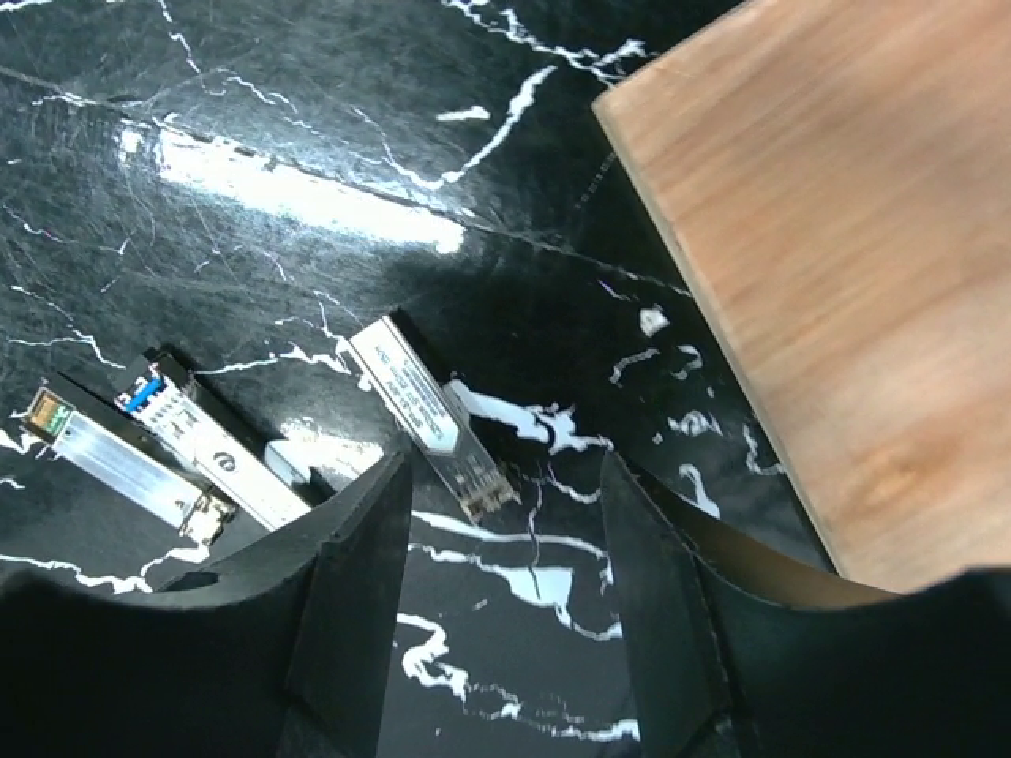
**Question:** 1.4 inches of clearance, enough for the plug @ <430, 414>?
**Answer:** yes

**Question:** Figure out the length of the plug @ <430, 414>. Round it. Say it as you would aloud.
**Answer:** two inches

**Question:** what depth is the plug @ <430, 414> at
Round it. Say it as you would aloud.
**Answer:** six inches

